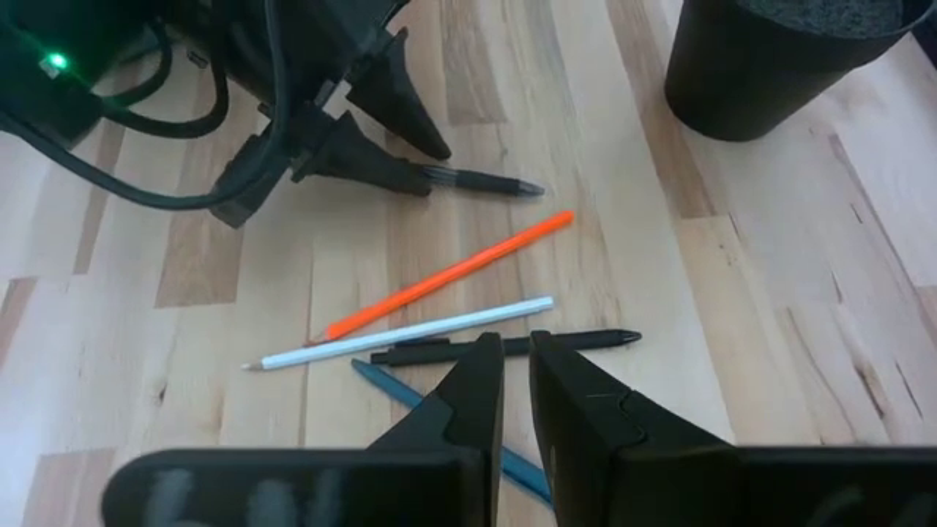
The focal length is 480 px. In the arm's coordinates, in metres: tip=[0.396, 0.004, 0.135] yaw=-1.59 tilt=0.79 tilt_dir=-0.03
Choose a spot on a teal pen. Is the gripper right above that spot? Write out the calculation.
Teal pen: at (519, 469)
Spot straight below the gripper: (486, 424)
Offset right in the picture ≈ 0.015 m
Offset up in the picture ≈ -0.022 m
Picture right, in the arm's axes = (cos(yaw), sin(yaw)) = (cos(-1.59), sin(-1.59)) = (-0.019, -1.000)
Picture up, in the arm's axes = (-sin(yaw), cos(yaw)) = (1.000, -0.019)
Move = offset right × picture right + offset up × picture up = 0.015 × (-0.019, -1.000) + (-0.022) × (1.000, -0.019) = (-0.022, -0.015) m
New position = tip + move = (0.396, 0.004) + (-0.022, -0.015) = (0.374, -0.011) m
Length of the move = √((-0.022)² + (-0.015)²) = 0.027 m
Lined up (within 0.02 m)? 0.027 ≥ 0.02, so no
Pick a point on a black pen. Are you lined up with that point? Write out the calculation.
Black pen: at (470, 180)
Spot straight below the gripper: (486, 424)
Offset right in the picture ≈ -0.009 m
Offset up in the picture ≈ 0.148 m
Picture right, in the arm's axes = (cos(yaw), sin(yaw)) = (cos(-1.59), sin(-1.59)) = (-0.019, -1.000)
Picture up, in the arm's axes = (-sin(yaw), cos(yaw)) = (1.000, -0.019)
Move = offset right × picture right + offset up × picture up = -0.009 × (-0.019, -1.000) + 0.148 × (1.000, -0.019) = (0.148, 0.006) m
New position = tip + move = (0.396, 0.004) + (0.148, 0.006) = (0.544, 0.010) m
Length of the move = √(0.148² + 0.006²) = 0.148 m
Lined up (within 0.02 m)? 0.148 ≥ 0.02, so no
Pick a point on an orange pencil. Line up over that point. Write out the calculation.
Orange pencil: at (561, 220)
Spot straight below the gripper: (486, 424)
Offset right in the picture ≈ 0.047 m
Offset up in the picture ≈ 0.119 m
Picture right, in the arm's axes = (cos(yaw), sin(yaw)) = (cos(-1.59), sin(-1.59)) = (-0.019, -1.000)
Picture up, in the arm's axes = (-sin(yaw), cos(yaw)) = (1.000, -0.019)
Move = offset right × picture right + offset up × picture up = 0.047 × (-0.019, -1.000) + 0.119 × (1.000, -0.019) = (0.118, -0.049) m
New position = tip + move = (0.396, 0.004) + (0.118, -0.049) = (0.514, -0.045) m
Length of the move = √(0.118² + (-0.049)²) = 0.128 m
Lined up before moving (within 0.02 m)? 0.128 ≥ 0.02, so no
